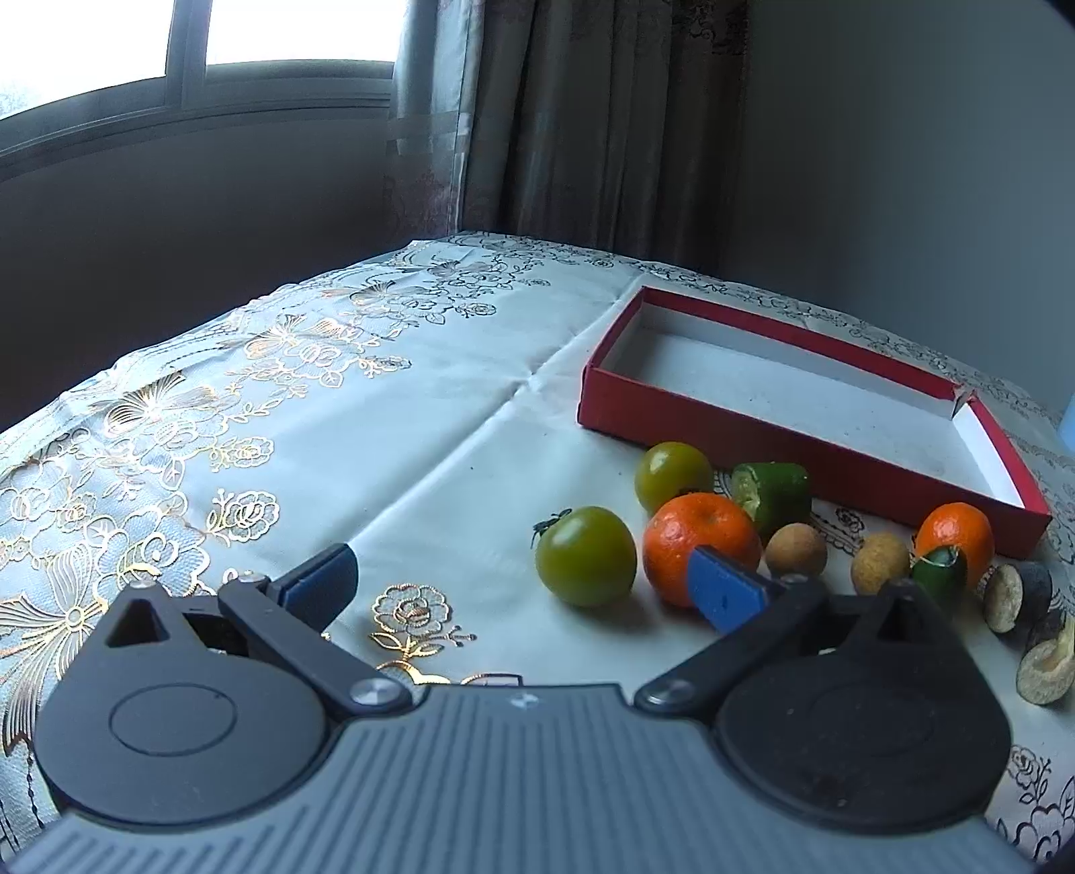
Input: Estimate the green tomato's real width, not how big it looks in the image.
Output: Around 3.4 cm.
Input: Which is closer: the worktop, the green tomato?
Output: The green tomato.
